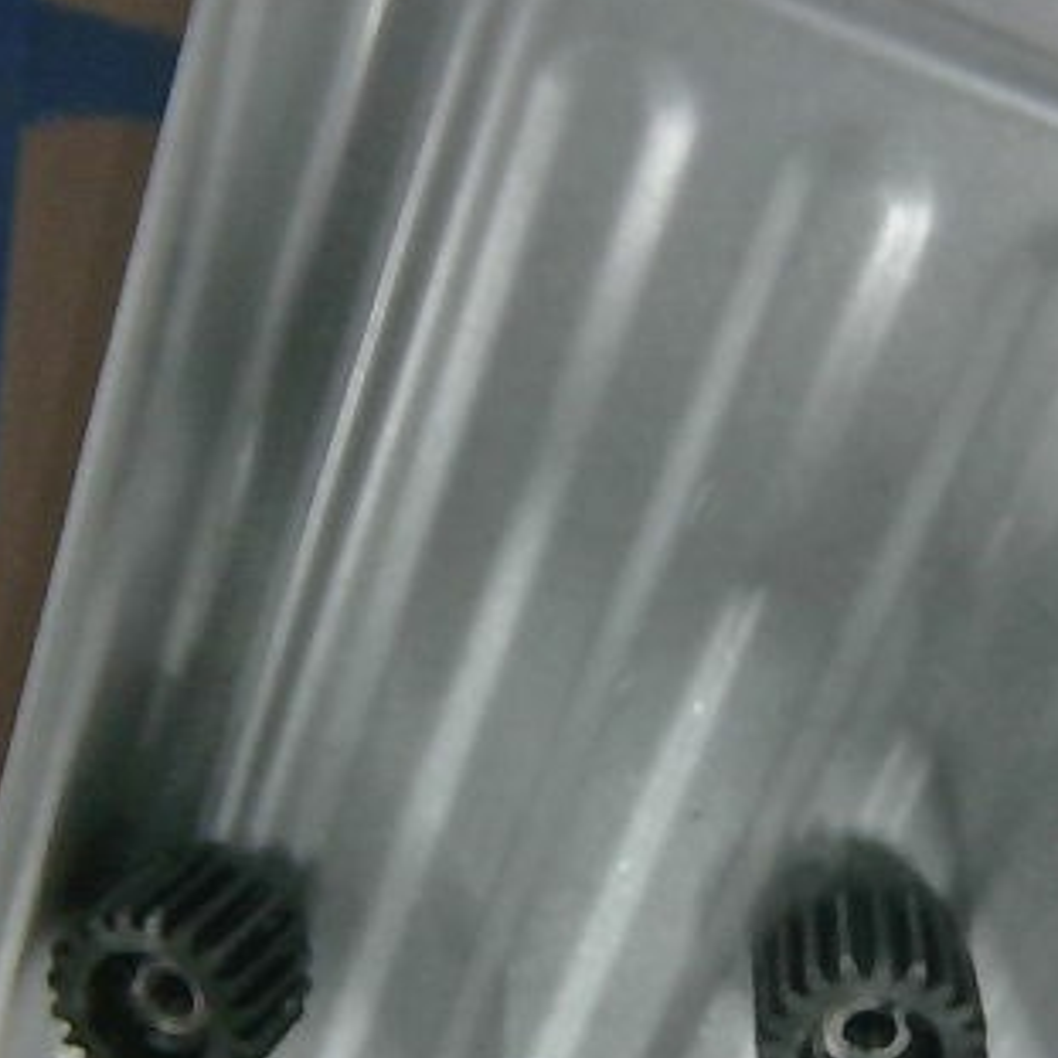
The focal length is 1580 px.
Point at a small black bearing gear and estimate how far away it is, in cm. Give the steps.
Location: (182, 971)
Opposite edges: (57, 997), (303, 961)
Size in pixels = sqrt((303 - 57)**2 + (997 - 961)**2) = 249 px
Physical size ~ 2.2 cm
Distance from the camera = focal length * physical size / size in pixels = 1580 * 2.2 / 249 = 14.0 cm
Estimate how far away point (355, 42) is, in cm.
12.0
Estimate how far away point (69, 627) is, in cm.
14.1
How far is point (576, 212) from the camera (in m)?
0.127
